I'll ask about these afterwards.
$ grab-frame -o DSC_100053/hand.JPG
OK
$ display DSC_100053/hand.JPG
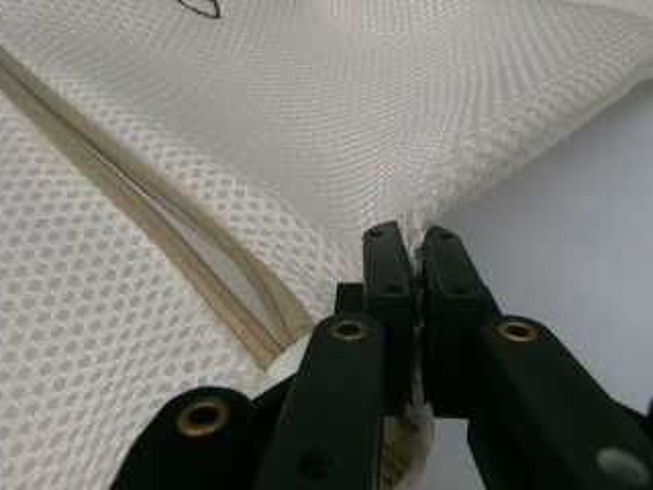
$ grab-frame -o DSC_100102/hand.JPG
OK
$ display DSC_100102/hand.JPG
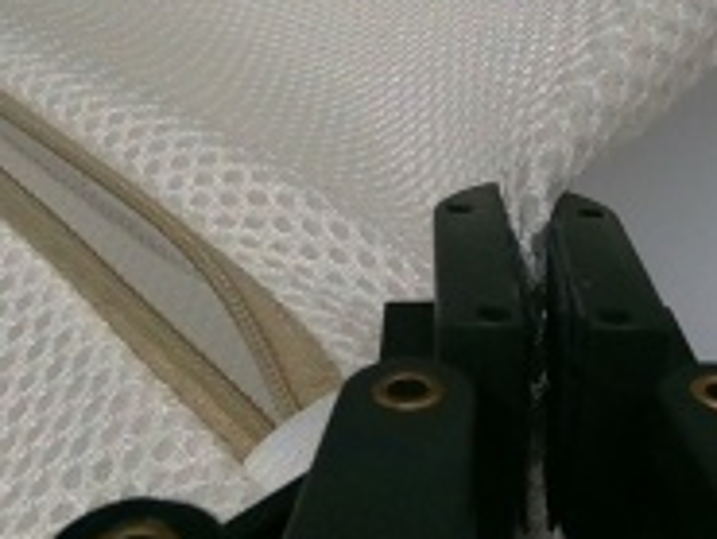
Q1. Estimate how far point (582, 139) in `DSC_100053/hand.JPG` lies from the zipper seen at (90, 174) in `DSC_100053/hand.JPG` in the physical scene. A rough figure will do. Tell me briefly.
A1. Estimated: 20 centimetres.

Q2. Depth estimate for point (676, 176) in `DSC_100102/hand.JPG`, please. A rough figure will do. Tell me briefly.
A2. 20 centimetres, roughly.

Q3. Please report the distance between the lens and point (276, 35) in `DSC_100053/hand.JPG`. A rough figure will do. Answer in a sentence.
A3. The depth is 24 centimetres.

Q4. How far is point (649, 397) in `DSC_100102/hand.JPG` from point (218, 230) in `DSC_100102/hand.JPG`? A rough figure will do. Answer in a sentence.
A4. They're about 7 centimetres apart.

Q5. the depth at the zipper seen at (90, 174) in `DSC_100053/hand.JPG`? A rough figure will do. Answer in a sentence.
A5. That's 16 centimetres.

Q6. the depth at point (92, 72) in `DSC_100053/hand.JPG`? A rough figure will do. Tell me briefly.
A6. Looks like 20 centimetres.

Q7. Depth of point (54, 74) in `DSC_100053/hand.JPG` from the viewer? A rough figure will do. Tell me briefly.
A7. 19 centimetres or so.

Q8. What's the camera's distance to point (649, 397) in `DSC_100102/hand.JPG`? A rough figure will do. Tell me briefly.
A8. Approximately 7 centimetres.

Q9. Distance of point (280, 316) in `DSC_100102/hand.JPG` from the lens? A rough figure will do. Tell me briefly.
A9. Around 12 centimetres.

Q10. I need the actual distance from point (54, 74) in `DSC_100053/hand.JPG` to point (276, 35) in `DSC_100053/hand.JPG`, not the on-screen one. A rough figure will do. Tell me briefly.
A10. Roughly 11 centimetres.

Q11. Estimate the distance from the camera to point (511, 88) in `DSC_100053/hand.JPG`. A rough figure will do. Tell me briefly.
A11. 17 centimetres.

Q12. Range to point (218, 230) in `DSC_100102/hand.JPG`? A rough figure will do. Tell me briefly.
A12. Close to 13 centimetres.

